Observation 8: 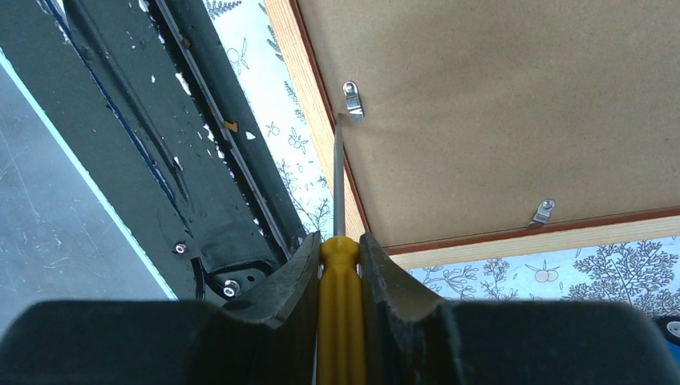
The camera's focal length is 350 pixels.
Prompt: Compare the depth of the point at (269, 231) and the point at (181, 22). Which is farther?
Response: The point at (269, 231) is deeper.

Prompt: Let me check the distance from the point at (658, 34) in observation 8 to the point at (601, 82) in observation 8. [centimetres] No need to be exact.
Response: About 3 centimetres, straight-line.

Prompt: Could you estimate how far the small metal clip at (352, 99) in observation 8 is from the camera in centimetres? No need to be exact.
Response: Somewhere near 20 centimetres.

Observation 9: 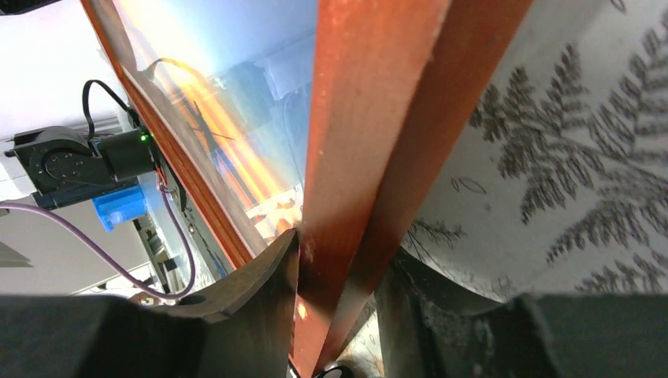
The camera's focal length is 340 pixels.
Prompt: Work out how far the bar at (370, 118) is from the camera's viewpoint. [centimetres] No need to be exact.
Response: Approximately 6 centimetres.

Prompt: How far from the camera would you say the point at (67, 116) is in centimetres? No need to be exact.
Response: The depth is 71 centimetres.

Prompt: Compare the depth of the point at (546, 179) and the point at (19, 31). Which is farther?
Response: The point at (19, 31) is farther.

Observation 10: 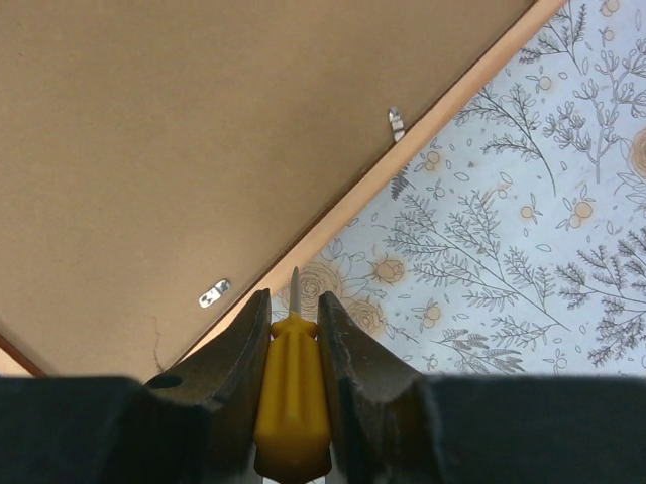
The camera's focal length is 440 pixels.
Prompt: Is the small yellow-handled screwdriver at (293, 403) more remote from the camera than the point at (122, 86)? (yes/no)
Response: No

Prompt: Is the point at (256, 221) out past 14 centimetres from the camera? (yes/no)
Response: Yes

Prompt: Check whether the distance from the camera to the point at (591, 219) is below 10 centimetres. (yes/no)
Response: No

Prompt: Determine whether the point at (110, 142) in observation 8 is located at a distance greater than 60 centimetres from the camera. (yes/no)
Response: No

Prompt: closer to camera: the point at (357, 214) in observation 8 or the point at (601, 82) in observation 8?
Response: the point at (601, 82) in observation 8

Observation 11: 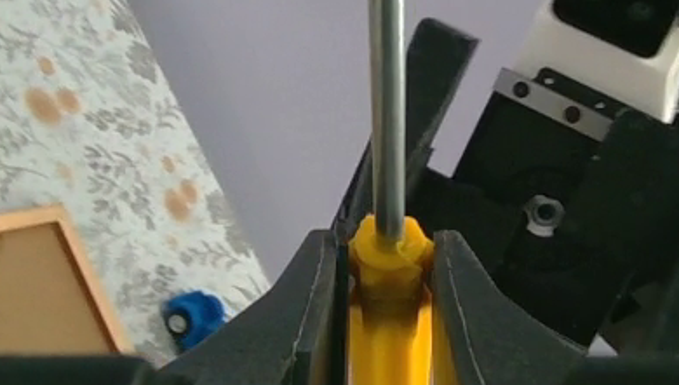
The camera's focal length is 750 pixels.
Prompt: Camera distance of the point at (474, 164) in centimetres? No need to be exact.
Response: That's 28 centimetres.

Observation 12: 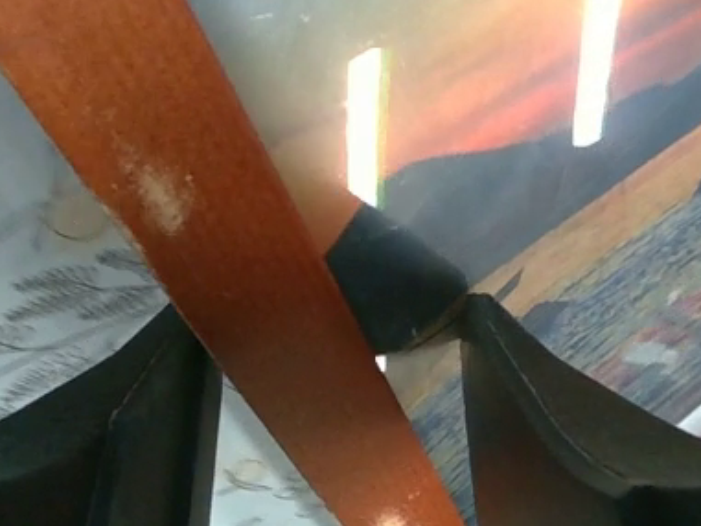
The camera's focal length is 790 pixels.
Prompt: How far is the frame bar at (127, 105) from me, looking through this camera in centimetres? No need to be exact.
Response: I'd estimate 10 centimetres.

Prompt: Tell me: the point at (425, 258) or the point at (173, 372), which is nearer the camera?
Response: The point at (173, 372).

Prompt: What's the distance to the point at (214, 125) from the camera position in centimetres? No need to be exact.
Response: The point at (214, 125) sits about 11 centimetres away.

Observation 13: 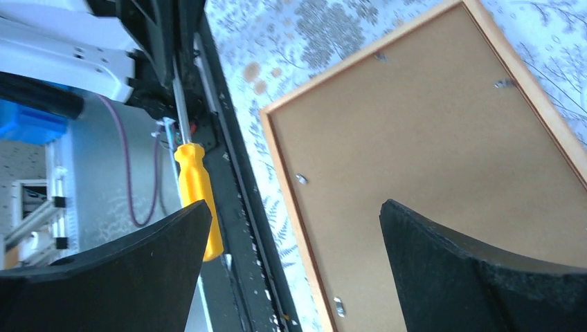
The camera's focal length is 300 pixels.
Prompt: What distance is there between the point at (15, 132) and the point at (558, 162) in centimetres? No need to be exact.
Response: About 110 centimetres.

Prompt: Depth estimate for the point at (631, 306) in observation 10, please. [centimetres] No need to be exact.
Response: Maybe 33 centimetres.

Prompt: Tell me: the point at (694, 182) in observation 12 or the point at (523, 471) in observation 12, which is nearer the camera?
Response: The point at (523, 471) in observation 12 is the nearer one.

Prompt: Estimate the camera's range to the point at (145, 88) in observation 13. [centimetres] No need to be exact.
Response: It's 45 centimetres away.

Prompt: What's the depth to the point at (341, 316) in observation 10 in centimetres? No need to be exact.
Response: Depth: 12 centimetres.

